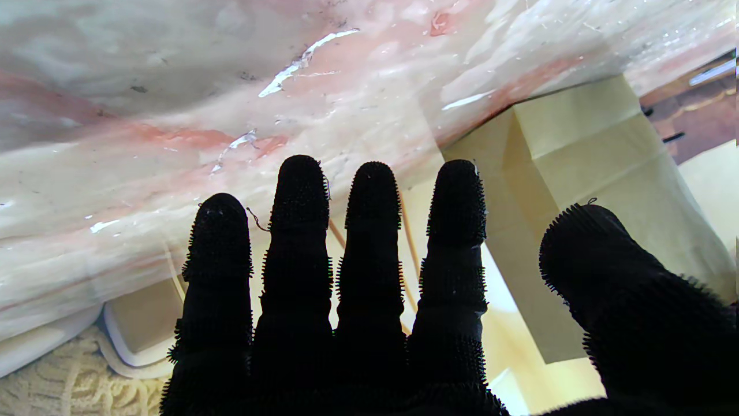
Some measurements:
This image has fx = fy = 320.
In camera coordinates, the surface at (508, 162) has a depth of 31.2 centimeters.
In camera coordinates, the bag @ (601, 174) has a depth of 31.1 centimeters.
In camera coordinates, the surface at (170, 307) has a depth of 47.4 centimeters.
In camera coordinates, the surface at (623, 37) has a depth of 23.4 centimeters.
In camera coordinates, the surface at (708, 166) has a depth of 173.7 centimeters.
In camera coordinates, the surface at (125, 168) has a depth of 12.6 centimeters.
